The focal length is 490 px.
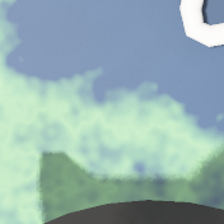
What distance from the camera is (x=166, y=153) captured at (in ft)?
0.50

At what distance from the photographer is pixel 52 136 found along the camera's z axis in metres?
0.16

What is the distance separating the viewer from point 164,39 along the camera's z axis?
14.9 centimetres

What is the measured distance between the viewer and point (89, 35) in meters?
0.15

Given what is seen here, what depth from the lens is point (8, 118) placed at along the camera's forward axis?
158 mm

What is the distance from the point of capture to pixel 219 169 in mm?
150

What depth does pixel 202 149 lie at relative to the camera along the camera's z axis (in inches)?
5.91

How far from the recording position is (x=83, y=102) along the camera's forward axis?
0.505ft

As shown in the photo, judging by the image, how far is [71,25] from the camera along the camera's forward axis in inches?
5.99
